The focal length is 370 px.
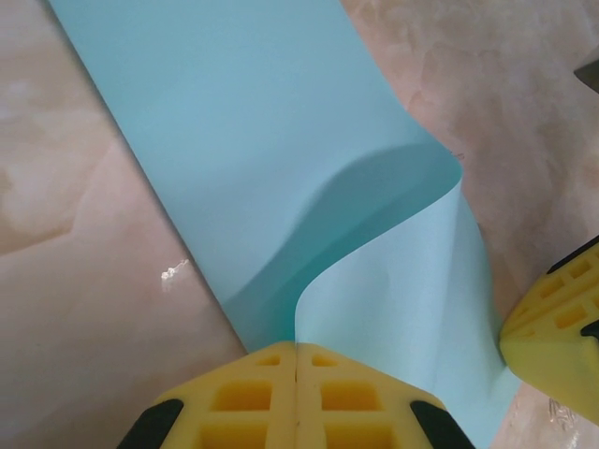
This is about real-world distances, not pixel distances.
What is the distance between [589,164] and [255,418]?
237mm

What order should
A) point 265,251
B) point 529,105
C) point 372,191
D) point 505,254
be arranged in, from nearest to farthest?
point 265,251, point 372,191, point 505,254, point 529,105

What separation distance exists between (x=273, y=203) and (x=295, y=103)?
3.5 cm

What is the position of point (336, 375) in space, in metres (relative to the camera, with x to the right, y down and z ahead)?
(0.009, 0.030, 0.073)

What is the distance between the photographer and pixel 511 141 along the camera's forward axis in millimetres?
174

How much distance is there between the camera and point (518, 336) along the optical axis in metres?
0.13

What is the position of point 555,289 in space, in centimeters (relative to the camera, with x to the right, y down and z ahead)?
(9.6, 2.3, 13.4)

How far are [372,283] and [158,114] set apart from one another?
0.08 meters

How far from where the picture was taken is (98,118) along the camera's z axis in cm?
9.2

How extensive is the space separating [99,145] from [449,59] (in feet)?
0.49

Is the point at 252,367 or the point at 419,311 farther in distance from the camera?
the point at 419,311

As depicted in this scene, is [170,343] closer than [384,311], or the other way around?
[170,343]

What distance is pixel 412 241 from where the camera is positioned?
0.12m

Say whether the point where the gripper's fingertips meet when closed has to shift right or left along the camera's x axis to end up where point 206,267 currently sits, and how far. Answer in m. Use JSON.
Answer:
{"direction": "left", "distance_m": 0.024}

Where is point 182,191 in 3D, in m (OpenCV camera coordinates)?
(-0.029, -0.010, 0.097)

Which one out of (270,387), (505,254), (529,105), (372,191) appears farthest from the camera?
(529,105)

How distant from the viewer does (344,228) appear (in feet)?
0.39

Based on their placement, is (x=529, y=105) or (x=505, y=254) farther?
(x=529, y=105)

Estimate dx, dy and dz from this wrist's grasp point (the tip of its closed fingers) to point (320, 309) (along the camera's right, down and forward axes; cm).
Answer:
(0.7, -1.2, 0.8)

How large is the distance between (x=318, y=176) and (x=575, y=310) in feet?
0.30

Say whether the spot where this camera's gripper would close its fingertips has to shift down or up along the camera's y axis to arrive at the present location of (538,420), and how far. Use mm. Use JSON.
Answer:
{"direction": "down", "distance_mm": 43}

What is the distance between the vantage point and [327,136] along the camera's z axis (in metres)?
0.12

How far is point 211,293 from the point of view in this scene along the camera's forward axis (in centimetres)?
9.7

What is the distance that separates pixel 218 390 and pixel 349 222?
0.223 ft

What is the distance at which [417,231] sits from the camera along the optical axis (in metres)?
0.12

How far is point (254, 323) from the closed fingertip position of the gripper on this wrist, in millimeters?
15

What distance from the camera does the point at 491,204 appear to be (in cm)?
15.8
